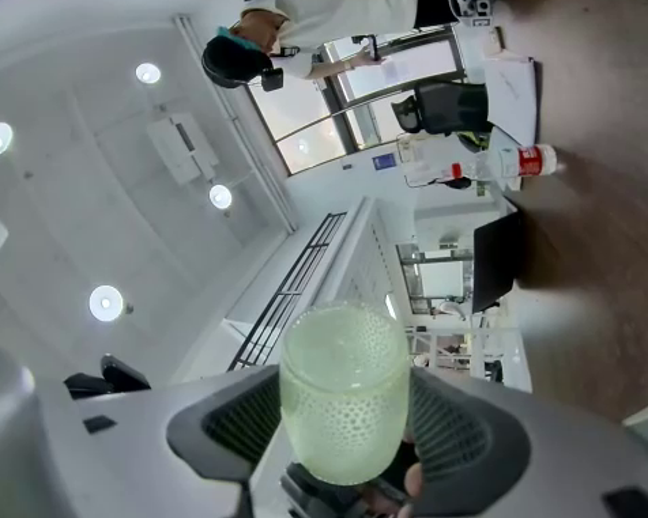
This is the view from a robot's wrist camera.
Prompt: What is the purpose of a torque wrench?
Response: A torque wrench is used to tighten a fastener to a specified torque.

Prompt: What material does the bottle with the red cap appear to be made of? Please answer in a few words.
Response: Clear plastic

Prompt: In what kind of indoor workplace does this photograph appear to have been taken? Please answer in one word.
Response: Office

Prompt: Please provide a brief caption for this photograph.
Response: Gripper holding a pale green cup

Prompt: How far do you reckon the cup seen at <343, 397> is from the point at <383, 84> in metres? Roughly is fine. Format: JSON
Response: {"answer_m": 4.4}

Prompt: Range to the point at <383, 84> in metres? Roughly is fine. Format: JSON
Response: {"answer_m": 3.0}

